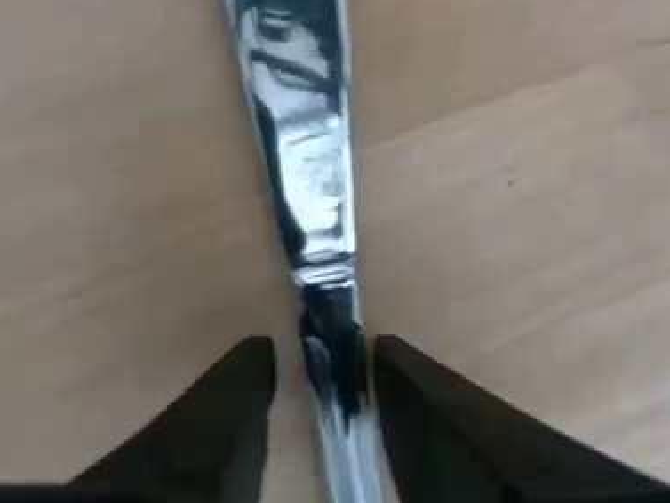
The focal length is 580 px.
**Distance of point (x=159, y=73) from the lens? (in centimeters)**
10

**Determine whether point (x=144, y=335) is positioned at a distance of less than 7 centimeters from the camera.**
nope

**Tell me which of point (x=640, y=109) and point (x=240, y=16) is more distant from the lens.**
point (x=640, y=109)

**Distance of point (x=436, y=413) from the lens? (in centimeters)**
8

**In the actual world, point (x=640, y=109) is how far from point (x=159, y=73)? (in centimeters)**
9

**How far away does point (x=331, y=295) sit from the point where this was shot? (in centimeters)**
10

**camera to point (x=68, y=231) distance pls
(in centimeters)**
10

